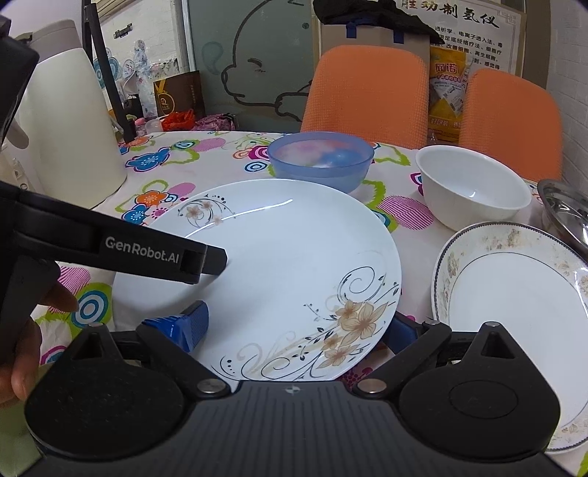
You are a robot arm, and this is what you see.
- From where this photo was taken, how far away is pixel [511, 149]?
- Roughly 56.4 centimeters.
- Need to know the nearer one: pixel [322, 245] or pixel [151, 135].
- Pixel [322, 245].
- What's the depth to pixel [200, 308]?
- Roughly 12.4 centimeters.
- Tell me the distance between the camera and pixel [100, 199].
- Roughly 28.5 centimeters.
